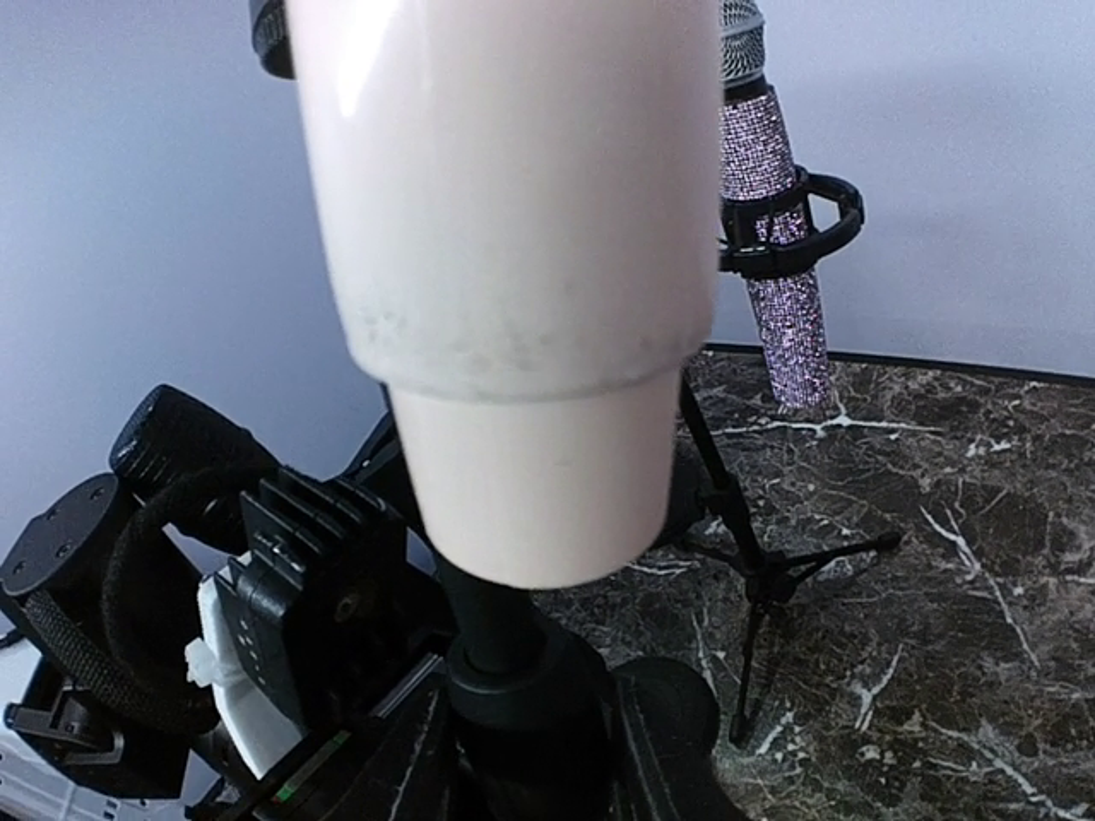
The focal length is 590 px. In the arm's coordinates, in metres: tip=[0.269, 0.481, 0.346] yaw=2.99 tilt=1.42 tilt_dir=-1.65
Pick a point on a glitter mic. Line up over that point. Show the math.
Glitter mic: pixel (774, 247)
Where the gripper would land: below the image
Gap right in the image ≈ 0.107 m
Gap up in the image ≈ 0.201 m
Image right, in the arm's axes = (cos(yaw), sin(yaw)) = (cos(2.99), sin(2.99)) = (-0.989, 0.151)
Image up, in the arm's axes = (-sin(yaw), cos(yaw)) = (-0.151, -0.989)
Move = gap right · image right + gap up · image up = 0.107 · (-0.989, 0.151) + 0.201 · (-0.151, -0.989) = (-0.136, -0.183) m
Target = tip + move = (0.269, 0.481) + (-0.136, -0.183) = (0.133, 0.298) m
Distance to move = √((-0.136)² + (-0.183)²) = 0.228 m
Already lined up (within 0.02 m)? 0.228 ≥ 0.02, so no
